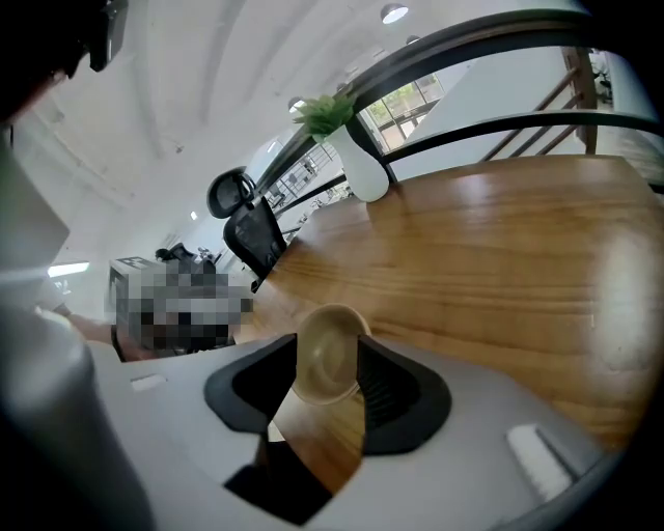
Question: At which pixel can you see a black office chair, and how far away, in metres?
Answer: <248, 233>, 0.648 m

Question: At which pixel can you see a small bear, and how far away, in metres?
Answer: no small bear in view

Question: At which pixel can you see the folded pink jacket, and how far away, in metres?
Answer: not in the image

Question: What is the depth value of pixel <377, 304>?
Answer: approximately 0.219 m

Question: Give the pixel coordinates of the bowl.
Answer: <329, 353>

